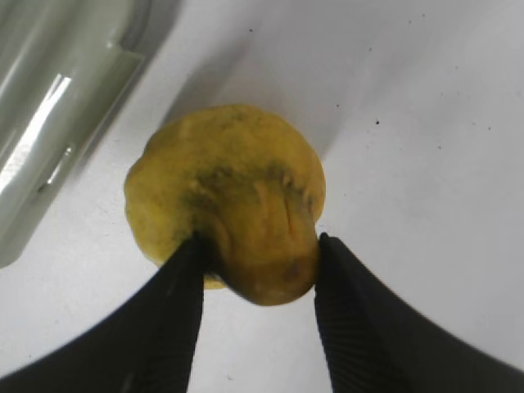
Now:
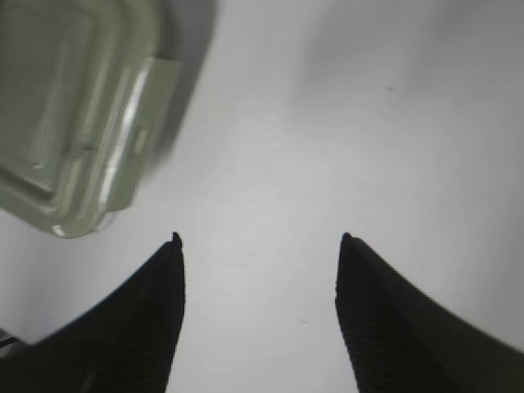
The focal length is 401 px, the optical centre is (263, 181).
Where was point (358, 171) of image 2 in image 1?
[326, 207]
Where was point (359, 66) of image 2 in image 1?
[345, 90]
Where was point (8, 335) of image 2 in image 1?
out of view
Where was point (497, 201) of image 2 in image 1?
[454, 243]
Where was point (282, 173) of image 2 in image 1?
hidden
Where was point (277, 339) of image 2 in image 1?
out of view
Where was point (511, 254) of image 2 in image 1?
[457, 294]
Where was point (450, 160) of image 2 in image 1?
[419, 201]
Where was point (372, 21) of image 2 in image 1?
[367, 42]
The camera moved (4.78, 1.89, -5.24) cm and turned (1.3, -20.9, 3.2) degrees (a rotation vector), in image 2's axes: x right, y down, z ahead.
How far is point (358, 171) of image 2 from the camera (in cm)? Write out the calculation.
In image 1: (326, 207)
Lens distortion: small
Corrected for the turn = (326, 207) rotated by (-1.3, 20.9, -3.2) degrees = (495, 212)
Parallax in x = 495 − 358 = 137 px
Pixels from centre = 495 − 263 = 232 px
Depth = (focal length × move right − pixels from centre × move ahead) ÷ parallax = (401 × 4.78 − 232 × (-5.24)) ÷ 137 = (1916.78 − (-1215.68)) ÷ 137 = 3132.46 ÷ 137 = 22.9 cm
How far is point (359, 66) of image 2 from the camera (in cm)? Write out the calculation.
In image 1: (345, 90)
Lens distortion: small
Corrected for the turn = (345, 90) rotated by (-1.3, 20.9, -3.2) degrees = (511, 76)
Parallax in x = 511 − 359 = 152 px
Pixels from centre = 511 − 263 = 248 px
Depth = (focal length × move right − pixels from centre × move ahead) ÷ parallax = (401 × 4.78 − 248 × (-5.24)) ÷ 152 = (1916.78 − (-1299.52)) ÷ 152 = 3216.3 ÷ 152 = 21.2 cm
